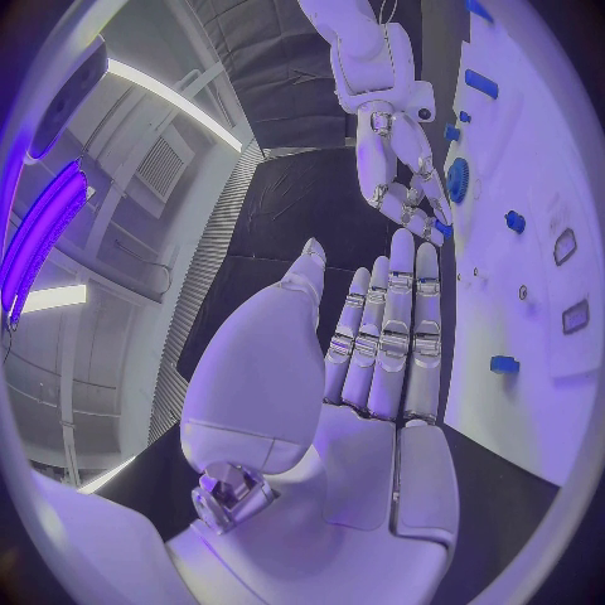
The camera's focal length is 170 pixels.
The real-world distance between the point at (245, 179) and the point at (324, 222) is approximately 101 cm.
Checking the point at (324, 222) against the point at (190, 299), the one with less depth is the point at (324, 222).
In the depth comparison of the point at (245, 179) and the point at (342, 291), the closer one is the point at (342, 291).
Looking through the camera, the point at (347, 272) is about 78 cm away.
The range from the camera to the point at (219, 132) is 125 cm.
As the crow flies, the point at (219, 132) to the point at (207, 327) is 152 cm.
